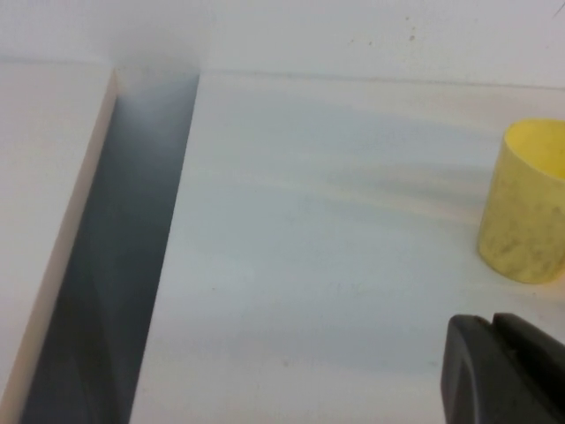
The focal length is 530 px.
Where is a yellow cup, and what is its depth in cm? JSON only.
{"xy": [527, 201], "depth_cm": 30.9}
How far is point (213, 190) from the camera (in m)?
0.402
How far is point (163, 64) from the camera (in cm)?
54.7
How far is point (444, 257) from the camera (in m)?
0.366
